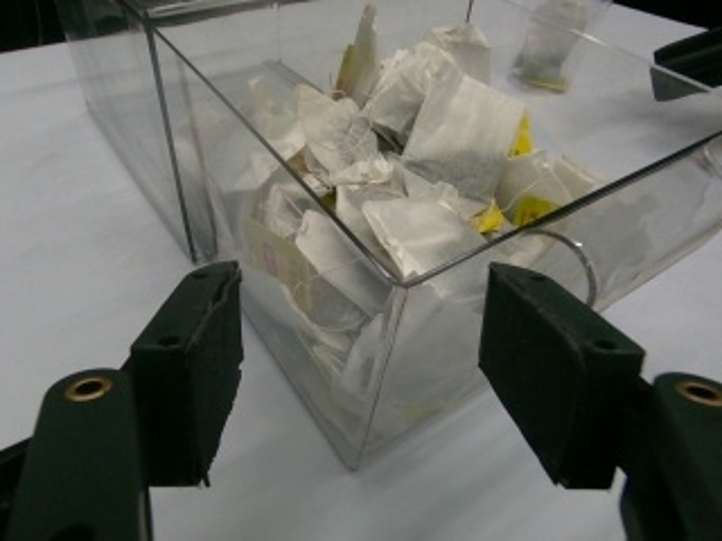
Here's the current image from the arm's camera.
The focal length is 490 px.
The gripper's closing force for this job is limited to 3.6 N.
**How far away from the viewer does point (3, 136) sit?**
The depth is 292 mm.

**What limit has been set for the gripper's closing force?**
3.6 N

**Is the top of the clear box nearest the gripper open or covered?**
It is open

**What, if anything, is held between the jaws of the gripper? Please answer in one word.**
Nothing

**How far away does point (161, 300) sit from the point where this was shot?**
It's about 211 mm away.

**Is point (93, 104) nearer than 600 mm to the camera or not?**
yes

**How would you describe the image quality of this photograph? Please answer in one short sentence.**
The image is somewhat soft and grainy, with dim lighting.

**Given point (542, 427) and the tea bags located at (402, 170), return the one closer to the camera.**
Going with point (542, 427).

